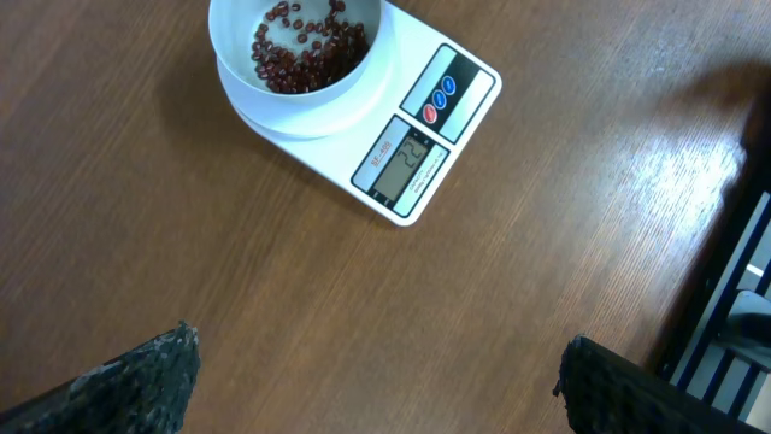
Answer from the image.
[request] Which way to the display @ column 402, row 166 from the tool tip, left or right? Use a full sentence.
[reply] Aligning the TCP with the display @ column 402, row 166 requires a shift to the right.
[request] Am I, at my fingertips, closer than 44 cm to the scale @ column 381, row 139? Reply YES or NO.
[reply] YES.
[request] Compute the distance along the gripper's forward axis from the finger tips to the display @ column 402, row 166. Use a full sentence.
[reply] In the pointing direction, the distance still to close between the jaws and the display @ column 402, row 166 is 23.4 cm.
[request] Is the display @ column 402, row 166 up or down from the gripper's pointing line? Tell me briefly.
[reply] Go down.
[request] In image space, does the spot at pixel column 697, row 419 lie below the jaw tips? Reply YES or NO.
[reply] YES.
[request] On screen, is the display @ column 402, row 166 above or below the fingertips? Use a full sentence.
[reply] In the shot, the display @ column 402, row 166 is above the fingertips.
